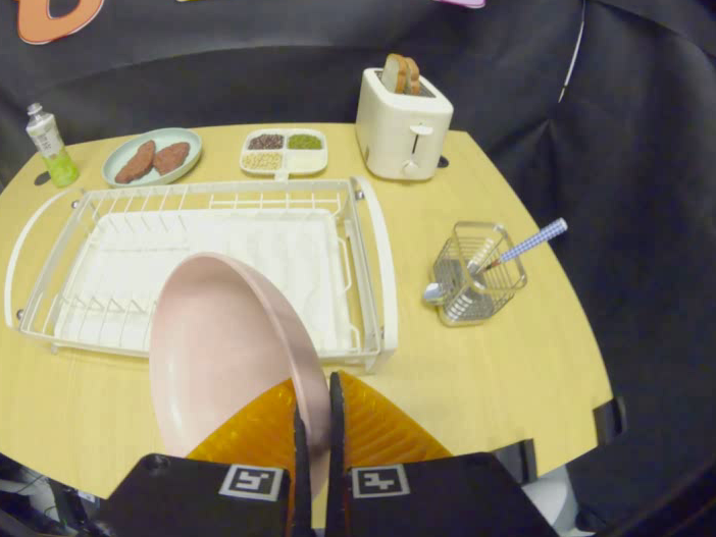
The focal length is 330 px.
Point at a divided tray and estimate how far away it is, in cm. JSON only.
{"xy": [284, 151], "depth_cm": 60.3}
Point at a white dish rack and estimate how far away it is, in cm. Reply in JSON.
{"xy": [126, 262], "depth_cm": 40.2}
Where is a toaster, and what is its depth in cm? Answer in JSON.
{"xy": [403, 124], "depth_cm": 46.0}
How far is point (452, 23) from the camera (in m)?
0.553
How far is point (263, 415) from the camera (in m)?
0.110
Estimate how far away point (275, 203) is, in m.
0.495
